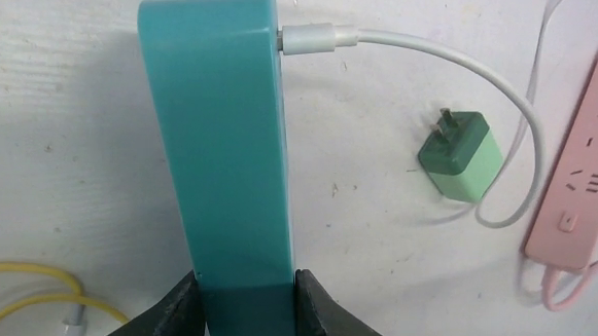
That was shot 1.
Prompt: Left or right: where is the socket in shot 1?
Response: right

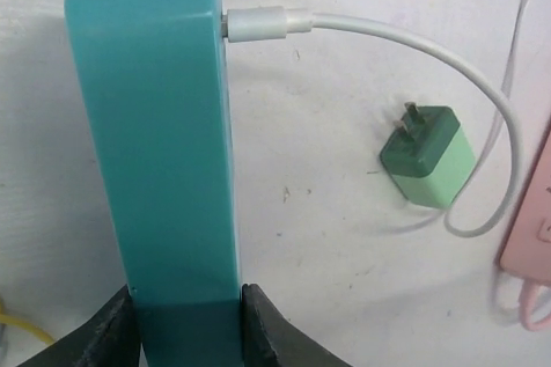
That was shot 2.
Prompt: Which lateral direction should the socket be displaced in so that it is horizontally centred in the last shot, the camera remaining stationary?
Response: left

